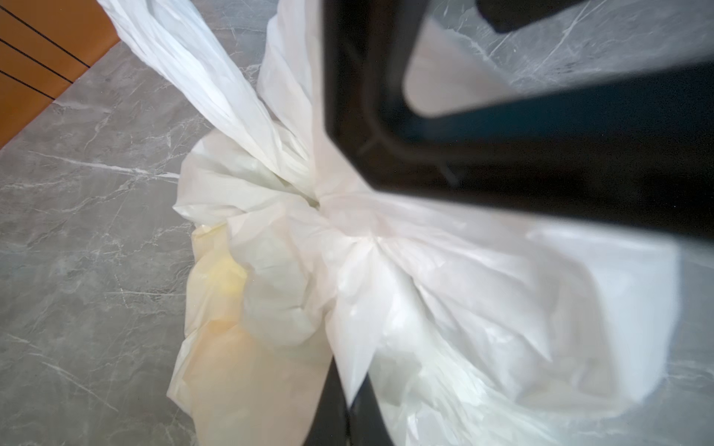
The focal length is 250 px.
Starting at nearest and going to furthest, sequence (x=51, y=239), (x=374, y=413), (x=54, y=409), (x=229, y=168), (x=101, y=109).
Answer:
(x=374, y=413) → (x=229, y=168) → (x=54, y=409) → (x=51, y=239) → (x=101, y=109)

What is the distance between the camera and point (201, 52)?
10.5cm

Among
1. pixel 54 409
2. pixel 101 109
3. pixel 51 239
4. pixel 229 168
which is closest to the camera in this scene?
pixel 229 168

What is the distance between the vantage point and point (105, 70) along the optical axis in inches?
13.71

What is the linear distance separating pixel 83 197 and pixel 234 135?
1.067ft

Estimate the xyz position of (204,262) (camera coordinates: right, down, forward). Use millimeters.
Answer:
(-89, 25, 155)

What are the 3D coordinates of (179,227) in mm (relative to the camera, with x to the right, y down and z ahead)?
(-177, 9, 263)

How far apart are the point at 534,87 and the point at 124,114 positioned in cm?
45.8

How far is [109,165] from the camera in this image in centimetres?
30.7

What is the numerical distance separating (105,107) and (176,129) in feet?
0.432

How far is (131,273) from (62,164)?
0.199m

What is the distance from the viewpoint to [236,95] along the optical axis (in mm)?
111

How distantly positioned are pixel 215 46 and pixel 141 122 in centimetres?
28.7

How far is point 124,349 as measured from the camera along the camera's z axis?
0.248 m

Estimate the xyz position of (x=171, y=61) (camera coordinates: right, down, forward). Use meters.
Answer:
(-0.075, -0.062, 0.106)

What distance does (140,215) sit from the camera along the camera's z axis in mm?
279

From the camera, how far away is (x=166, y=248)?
0.261 meters

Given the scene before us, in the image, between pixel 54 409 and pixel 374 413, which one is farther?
pixel 54 409

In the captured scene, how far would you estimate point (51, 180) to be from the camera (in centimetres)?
32.6

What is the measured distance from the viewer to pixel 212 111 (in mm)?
114

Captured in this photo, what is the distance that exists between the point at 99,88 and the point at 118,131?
0.085 m

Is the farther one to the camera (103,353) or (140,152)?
(140,152)

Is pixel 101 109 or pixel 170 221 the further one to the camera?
pixel 101 109
